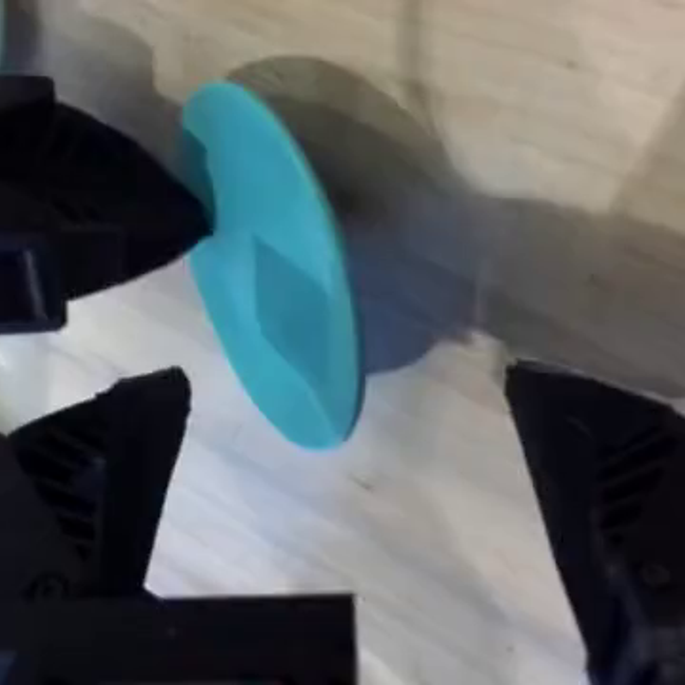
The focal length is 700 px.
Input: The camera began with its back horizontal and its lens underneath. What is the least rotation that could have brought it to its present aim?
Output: Approx. 47 deg.
